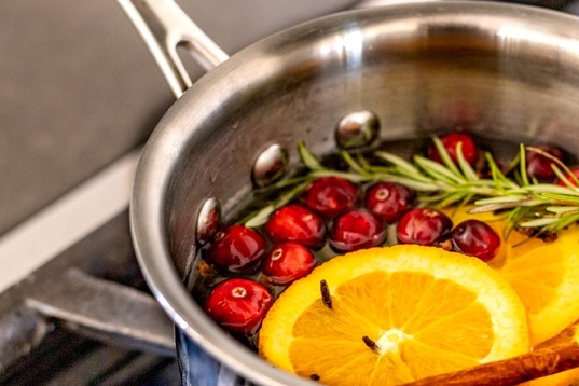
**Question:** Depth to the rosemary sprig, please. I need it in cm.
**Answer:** ~41.3 centimetres

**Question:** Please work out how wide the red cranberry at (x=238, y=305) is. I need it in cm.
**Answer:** ~1.6 centimetres

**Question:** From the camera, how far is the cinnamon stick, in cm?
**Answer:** ~34.5 centimetres

